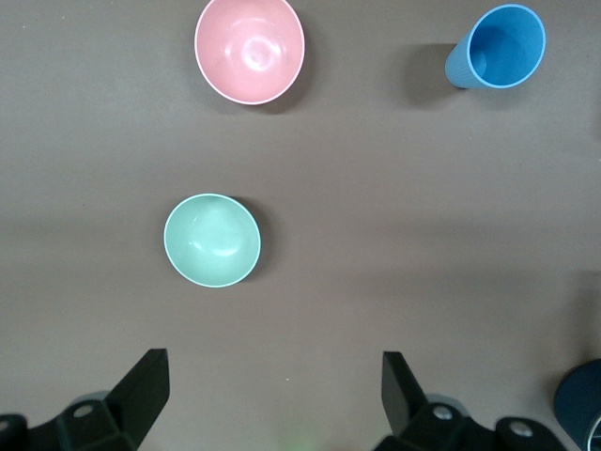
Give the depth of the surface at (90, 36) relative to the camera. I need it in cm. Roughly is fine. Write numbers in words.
Forty-nine centimetres
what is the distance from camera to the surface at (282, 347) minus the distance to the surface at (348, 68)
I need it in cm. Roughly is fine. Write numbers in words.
Ten centimetres
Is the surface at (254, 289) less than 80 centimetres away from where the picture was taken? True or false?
True
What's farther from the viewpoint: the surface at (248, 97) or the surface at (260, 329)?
The surface at (260, 329)
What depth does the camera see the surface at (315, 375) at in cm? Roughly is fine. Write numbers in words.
Sixty-one centimetres
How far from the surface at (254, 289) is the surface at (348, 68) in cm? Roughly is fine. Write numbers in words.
Thirty-five centimetres
